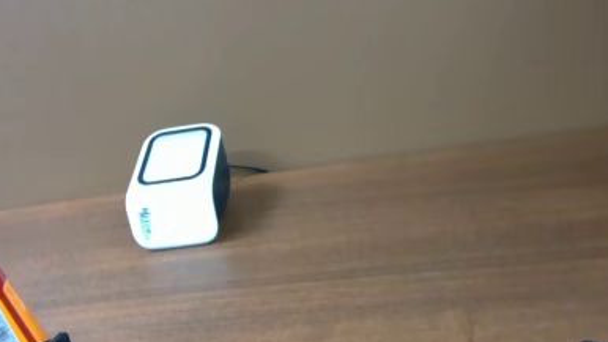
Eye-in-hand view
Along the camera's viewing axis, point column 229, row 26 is 575 mm out.
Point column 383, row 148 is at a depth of 631 mm.
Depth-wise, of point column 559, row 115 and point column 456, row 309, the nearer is point column 456, row 309.
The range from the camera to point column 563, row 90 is 584 mm.
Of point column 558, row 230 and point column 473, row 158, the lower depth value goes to point column 558, row 230.
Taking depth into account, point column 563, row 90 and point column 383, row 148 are 219 mm apart.
